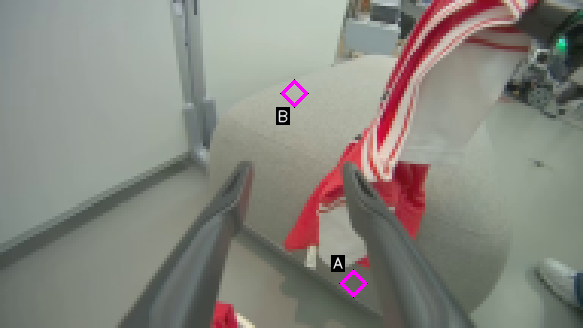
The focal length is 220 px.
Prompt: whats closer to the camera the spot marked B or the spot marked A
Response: the spot marked A

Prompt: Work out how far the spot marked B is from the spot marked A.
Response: 0.404 m

